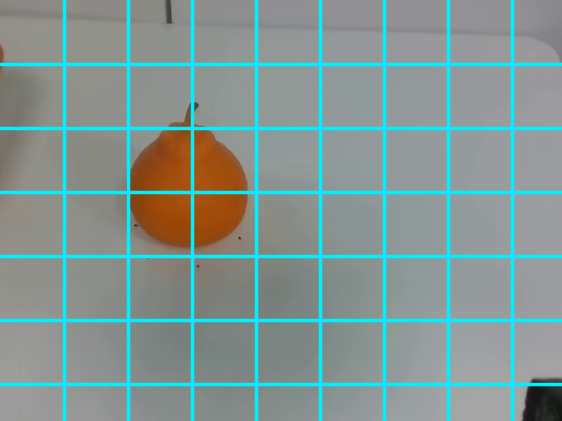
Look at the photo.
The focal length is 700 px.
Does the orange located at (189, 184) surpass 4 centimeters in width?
yes
